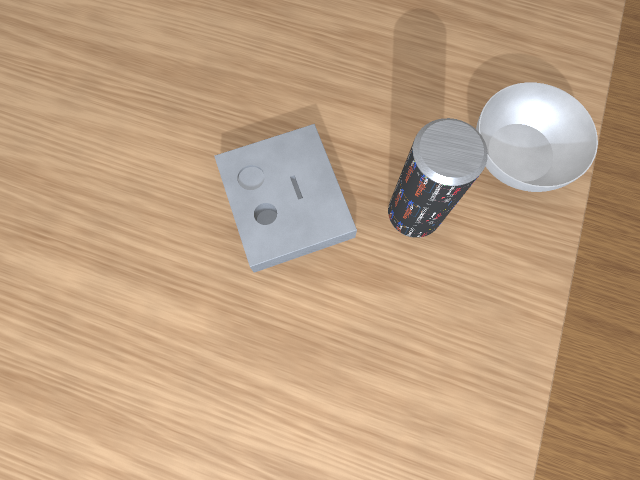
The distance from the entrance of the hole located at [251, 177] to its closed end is 4 millimetres.
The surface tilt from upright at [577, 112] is 8 deg.
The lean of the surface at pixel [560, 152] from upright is 51 deg.
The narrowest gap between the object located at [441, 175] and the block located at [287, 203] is 37 millimetres.
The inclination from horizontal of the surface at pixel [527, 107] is 50 deg.
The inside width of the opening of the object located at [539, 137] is 109 millimetres.
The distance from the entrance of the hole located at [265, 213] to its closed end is 19 millimetres.
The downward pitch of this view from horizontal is 74 deg.
